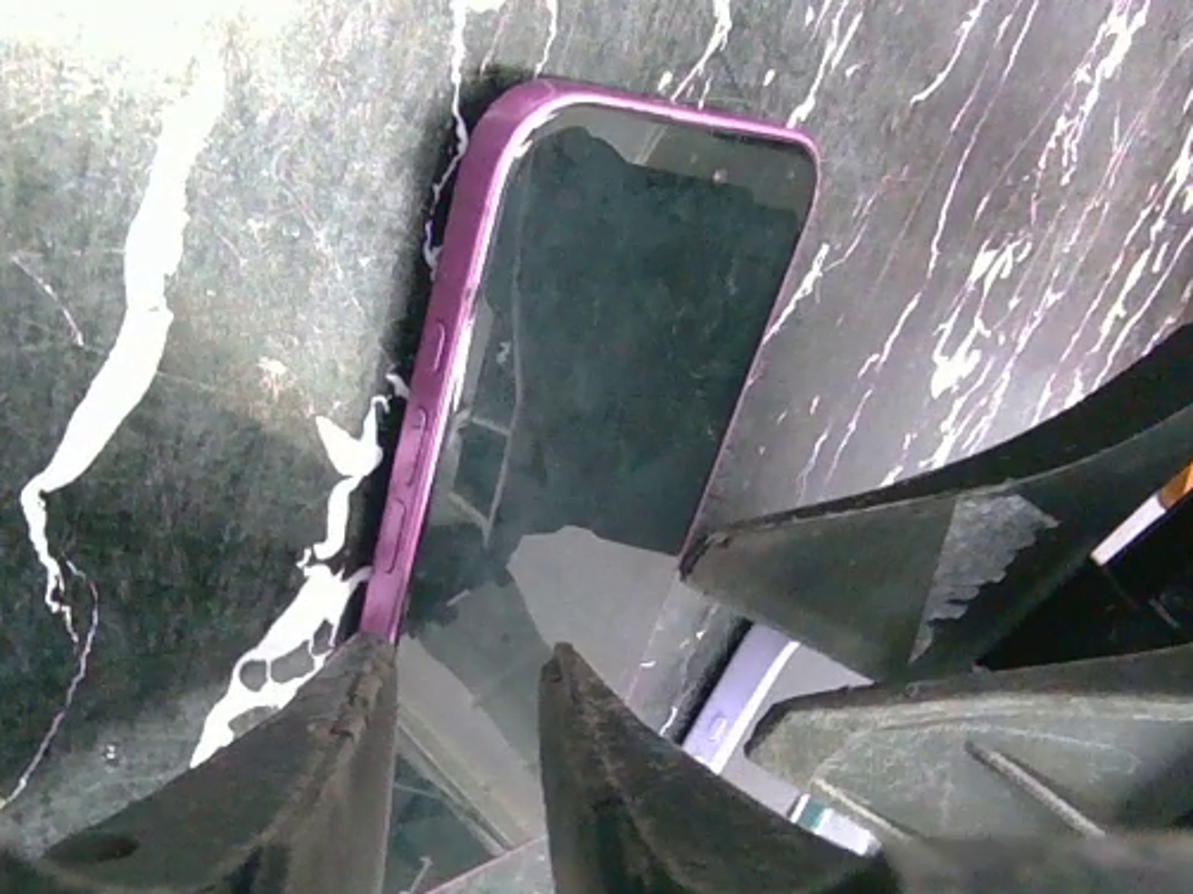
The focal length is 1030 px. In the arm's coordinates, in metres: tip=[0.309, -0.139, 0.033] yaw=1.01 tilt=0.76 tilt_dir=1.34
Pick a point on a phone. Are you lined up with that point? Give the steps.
Phone: at (633, 198)
Going straight down, the gripper lands at: (402, 610)
Offset right in the picture ≈ 0.040 m
Offset up in the picture ≈ 0.056 m
Picture right, in the arm's axes = (cos(yaw), sin(yaw)) = (cos(1.01), sin(1.01)) = (0.532, 0.847)
Picture up, in the arm's axes = (-sin(yaw), cos(yaw)) = (-0.847, 0.532)
Move = offset right · picture right + offset up · picture up = 0.040 · (0.532, 0.847) + 0.056 · (-0.847, 0.532) = (-0.026, 0.064) m
Target = tip + move = (0.309, -0.139) + (-0.026, 0.064) = (0.283, -0.075) m
Length of the move = √((-0.026)² + 0.064²) = 0.069 m
Lined up (within 0.02 m)? 0.069 ≥ 0.02, so no
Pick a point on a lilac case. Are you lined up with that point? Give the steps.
Lilac case: at (521, 110)
Going straight down, the gripper lands at: (402, 610)
Offset right in the picture ≈ 0.020 m
Offset up in the picture ≈ 0.070 m
Picture right, in the arm's axes = (cos(yaw), sin(yaw)) = (cos(1.01), sin(1.01)) = (0.532, 0.847)
Picture up, in the arm's axes = (-sin(yaw), cos(yaw)) = (-0.847, 0.532)
Move = offset right · picture right + offset up · picture up = 0.020 · (0.532, 0.847) + 0.070 · (-0.847, 0.532) = (-0.049, 0.054) m
Target = tip + move = (0.309, -0.139) + (-0.049, 0.054) = (0.260, -0.085) m
Length of the move = √((-0.049)² + 0.054²) = 0.073 m
Lined up (within 0.02 m)? 0.073 ≥ 0.02, so no
